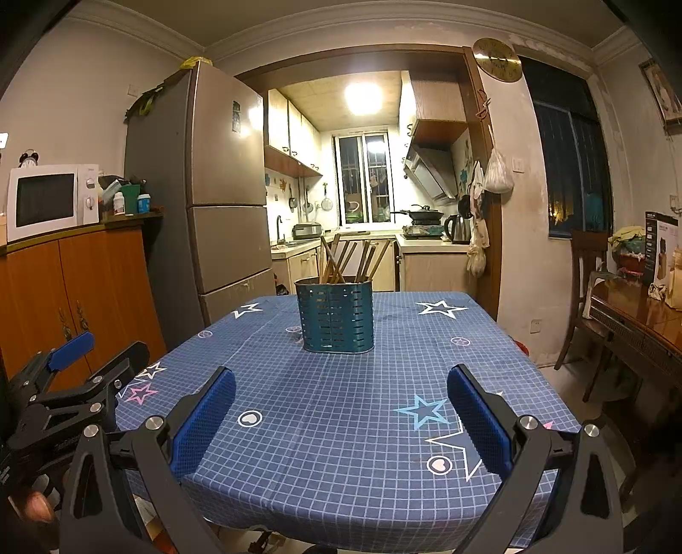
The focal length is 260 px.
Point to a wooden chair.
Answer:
(577, 284)

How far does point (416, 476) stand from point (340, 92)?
285.8 centimetres

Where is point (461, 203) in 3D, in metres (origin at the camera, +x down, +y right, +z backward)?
(-0.520, 0.724, -1.385)

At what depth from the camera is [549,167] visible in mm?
1096

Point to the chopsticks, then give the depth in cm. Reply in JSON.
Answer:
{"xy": [346, 261], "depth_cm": 49.7}

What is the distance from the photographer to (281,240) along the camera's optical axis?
2.787m

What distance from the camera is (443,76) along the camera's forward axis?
4.147 feet

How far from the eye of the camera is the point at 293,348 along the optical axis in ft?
1.765

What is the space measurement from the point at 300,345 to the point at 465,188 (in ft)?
6.170

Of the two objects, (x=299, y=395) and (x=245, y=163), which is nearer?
(x=299, y=395)

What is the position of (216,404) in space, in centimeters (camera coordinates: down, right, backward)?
(4.7, -5.0, -9.2)

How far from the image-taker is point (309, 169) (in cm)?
287.2

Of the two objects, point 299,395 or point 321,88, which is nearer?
point 299,395

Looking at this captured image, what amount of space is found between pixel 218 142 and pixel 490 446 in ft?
4.057

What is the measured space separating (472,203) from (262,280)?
1.266m

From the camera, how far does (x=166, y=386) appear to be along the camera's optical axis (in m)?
0.389

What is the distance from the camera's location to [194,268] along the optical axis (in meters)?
0.913

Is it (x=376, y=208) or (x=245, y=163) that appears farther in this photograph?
(x=376, y=208)

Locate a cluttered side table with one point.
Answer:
(640,307)

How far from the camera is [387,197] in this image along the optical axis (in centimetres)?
347.1
